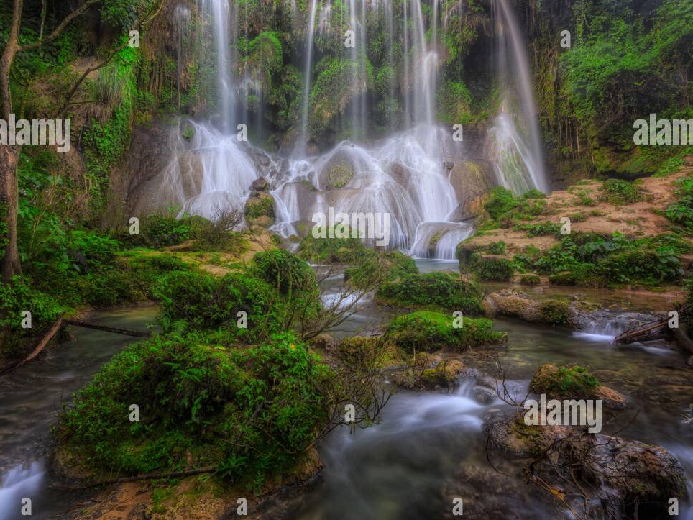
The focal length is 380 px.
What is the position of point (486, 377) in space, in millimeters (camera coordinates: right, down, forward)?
(1790, 1496, 4878)

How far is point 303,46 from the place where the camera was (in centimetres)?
2412

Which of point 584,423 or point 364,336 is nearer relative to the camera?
point 584,423

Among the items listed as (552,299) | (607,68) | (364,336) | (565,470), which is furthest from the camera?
(607,68)

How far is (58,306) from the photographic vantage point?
5843mm

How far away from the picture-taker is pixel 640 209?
1248 cm

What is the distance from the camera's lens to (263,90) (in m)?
23.2

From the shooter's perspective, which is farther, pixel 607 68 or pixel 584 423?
pixel 607 68

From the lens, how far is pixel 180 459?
2.83 meters

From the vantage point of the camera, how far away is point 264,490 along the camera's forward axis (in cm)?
273

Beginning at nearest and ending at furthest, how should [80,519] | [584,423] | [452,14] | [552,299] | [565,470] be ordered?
[80,519] → [565,470] → [584,423] → [552,299] → [452,14]

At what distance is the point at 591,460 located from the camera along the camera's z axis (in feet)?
9.83

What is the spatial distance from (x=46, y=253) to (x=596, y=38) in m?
24.7

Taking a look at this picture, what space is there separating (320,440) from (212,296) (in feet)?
7.78

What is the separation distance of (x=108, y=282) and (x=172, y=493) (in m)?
6.71

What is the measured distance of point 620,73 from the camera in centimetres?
1749

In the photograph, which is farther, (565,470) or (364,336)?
(364,336)

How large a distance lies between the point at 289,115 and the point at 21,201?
19.0 metres

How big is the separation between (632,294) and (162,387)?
10106 millimetres

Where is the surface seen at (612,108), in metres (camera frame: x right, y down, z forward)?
(12.43, -7.04, 17.81)

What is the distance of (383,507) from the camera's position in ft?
9.83

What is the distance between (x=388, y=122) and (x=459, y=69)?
5.32 meters

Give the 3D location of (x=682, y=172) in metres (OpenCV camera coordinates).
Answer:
(12.36, -3.21, 13.96)
